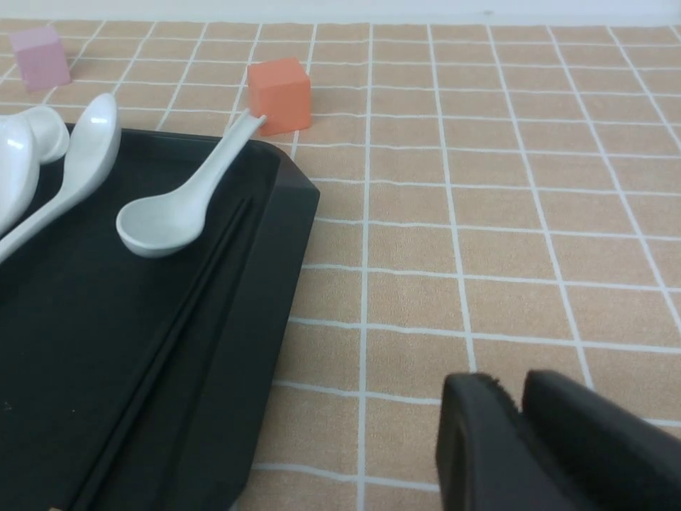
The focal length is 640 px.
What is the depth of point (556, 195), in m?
0.372
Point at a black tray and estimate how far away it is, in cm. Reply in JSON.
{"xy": [270, 284], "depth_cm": 29.0}
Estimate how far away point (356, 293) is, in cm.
32.5
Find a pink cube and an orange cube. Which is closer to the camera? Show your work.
Pink cube: at (38, 57), depth: about 49.2 cm
Orange cube: at (280, 93), depth: about 41.7 cm
Comparison: 41.7 < 49.2
Answer: orange cube
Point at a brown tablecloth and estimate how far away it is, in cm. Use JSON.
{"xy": [490, 234], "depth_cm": 35.1}
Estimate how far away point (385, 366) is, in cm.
29.1
